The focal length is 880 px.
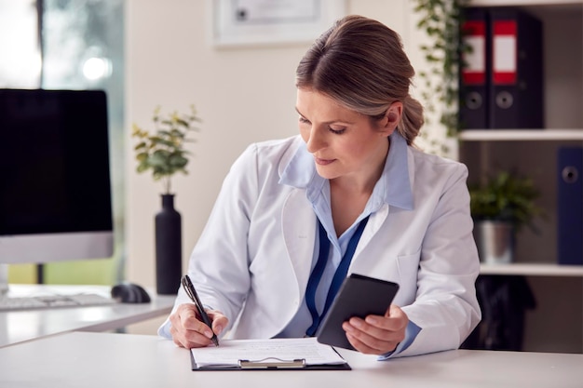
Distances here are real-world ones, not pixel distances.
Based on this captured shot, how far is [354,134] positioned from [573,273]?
1.13m

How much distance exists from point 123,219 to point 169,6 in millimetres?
944

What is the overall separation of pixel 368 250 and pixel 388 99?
31 cm

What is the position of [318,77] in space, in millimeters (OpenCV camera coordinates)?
(52, -222, 1680)

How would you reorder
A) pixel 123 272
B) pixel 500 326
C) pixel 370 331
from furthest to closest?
pixel 123 272 > pixel 500 326 > pixel 370 331

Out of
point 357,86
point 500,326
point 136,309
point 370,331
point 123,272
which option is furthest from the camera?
point 123,272

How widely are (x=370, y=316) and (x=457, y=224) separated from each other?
0.47 meters

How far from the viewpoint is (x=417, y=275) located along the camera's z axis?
1.81 meters

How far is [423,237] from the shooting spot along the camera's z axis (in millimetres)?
1802

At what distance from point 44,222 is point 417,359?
1135mm

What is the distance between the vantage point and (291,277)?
1.82m

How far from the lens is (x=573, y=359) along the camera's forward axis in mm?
1484

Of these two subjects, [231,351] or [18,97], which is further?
[18,97]

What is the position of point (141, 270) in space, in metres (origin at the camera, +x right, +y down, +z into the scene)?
(-0.54, 0.27, 3.15)

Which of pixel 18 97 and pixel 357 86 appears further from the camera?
pixel 18 97

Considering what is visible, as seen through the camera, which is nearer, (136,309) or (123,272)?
(136,309)

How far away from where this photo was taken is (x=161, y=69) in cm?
310

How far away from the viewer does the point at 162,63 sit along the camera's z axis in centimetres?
309

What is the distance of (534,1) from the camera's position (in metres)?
2.57

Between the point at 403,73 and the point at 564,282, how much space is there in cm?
141

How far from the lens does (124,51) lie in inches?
138

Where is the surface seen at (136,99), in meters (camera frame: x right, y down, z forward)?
(-0.55, -0.34, 3.13)

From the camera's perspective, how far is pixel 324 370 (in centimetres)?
137
